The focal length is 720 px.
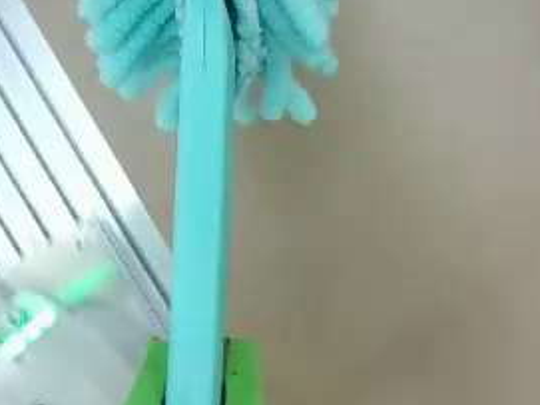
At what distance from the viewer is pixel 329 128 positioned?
0.373 m

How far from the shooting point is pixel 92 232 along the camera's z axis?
1.779 ft

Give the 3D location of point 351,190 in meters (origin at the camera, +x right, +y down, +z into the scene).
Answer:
(0.043, -0.006, 0.380)

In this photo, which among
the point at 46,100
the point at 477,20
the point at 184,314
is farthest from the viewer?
the point at 46,100

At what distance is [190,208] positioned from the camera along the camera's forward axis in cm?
12.2

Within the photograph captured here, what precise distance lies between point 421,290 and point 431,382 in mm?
57

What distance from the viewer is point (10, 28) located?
20.39 inches

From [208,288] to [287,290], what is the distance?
27.8 cm

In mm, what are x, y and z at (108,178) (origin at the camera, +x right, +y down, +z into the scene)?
(-122, -18, 536)

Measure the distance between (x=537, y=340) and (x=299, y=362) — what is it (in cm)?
13.7

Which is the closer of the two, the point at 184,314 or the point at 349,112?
the point at 184,314

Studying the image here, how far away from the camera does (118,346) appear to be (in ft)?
1.714

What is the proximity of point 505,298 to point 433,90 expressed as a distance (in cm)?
12.1

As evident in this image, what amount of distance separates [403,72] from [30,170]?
12.30 inches

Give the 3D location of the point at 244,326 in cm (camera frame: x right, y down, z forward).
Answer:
(-1.4, 7.0, 40.3)

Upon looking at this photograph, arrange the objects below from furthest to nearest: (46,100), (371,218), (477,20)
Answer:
1. (46,100)
2. (371,218)
3. (477,20)

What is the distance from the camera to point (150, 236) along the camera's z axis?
0.541m

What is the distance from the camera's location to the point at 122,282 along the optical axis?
0.548 meters

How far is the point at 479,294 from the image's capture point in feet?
1.269

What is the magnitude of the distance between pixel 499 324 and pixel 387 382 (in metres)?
0.071

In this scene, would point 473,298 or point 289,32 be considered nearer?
point 289,32

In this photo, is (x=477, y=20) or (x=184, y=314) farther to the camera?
(x=477, y=20)

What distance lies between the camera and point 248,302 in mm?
399
